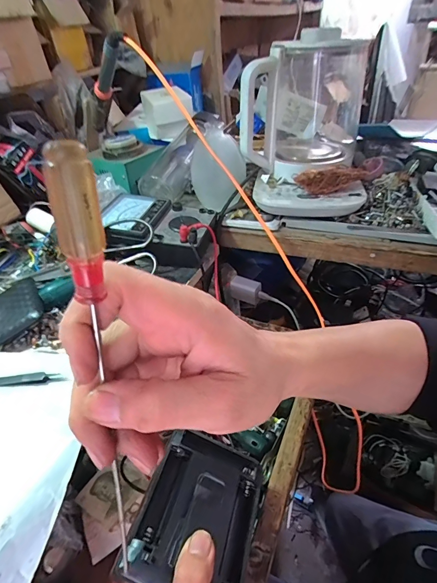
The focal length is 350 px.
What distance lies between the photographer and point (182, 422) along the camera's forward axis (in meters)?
0.153

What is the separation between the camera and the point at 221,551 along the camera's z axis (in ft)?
0.836

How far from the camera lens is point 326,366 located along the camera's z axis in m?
0.240

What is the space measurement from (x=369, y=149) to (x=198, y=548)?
1.973 feet

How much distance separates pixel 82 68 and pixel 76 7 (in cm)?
10.3

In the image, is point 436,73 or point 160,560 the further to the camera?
point 436,73

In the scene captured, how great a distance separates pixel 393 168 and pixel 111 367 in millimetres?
579

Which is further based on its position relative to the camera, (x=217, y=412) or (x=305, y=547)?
(x=305, y=547)

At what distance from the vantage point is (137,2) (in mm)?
863

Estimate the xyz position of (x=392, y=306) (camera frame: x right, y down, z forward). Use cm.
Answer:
(39.8, 3.4, 79.9)

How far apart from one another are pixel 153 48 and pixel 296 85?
1.810 feet

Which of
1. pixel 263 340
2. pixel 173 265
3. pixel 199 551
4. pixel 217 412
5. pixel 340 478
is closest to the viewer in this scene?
pixel 217 412

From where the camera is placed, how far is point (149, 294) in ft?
0.497

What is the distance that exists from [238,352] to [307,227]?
38.7cm

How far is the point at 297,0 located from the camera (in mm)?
1167

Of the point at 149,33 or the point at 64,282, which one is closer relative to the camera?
the point at 64,282

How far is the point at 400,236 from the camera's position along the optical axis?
0.472 metres

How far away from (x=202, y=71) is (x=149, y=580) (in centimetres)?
102.4

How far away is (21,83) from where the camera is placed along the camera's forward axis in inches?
23.46

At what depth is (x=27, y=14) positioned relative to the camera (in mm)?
565

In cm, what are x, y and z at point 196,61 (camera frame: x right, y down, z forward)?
(-5.3, -56.5, 86.0)

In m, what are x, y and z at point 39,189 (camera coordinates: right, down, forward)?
(-0.296, -0.169, 0.577)

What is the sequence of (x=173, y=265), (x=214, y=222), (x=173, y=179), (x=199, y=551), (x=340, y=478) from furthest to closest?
(x=340, y=478) → (x=173, y=179) → (x=214, y=222) → (x=173, y=265) → (x=199, y=551)
